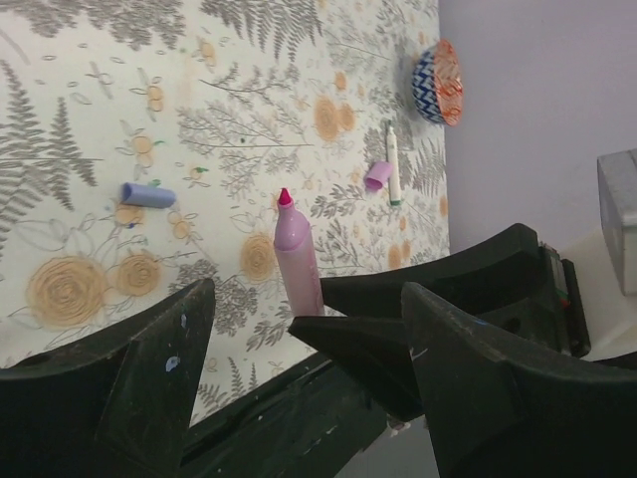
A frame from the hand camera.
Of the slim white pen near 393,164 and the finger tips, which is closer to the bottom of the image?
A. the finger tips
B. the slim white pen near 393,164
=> A
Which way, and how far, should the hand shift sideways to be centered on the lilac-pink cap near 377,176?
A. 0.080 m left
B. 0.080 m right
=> B
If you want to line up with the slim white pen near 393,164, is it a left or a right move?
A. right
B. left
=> A
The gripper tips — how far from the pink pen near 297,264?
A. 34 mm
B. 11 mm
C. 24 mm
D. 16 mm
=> A
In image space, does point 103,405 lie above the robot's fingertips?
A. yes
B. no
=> B
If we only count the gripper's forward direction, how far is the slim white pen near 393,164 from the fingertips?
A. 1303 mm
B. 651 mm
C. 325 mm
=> C
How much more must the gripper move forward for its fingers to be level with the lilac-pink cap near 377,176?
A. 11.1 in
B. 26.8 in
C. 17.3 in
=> A
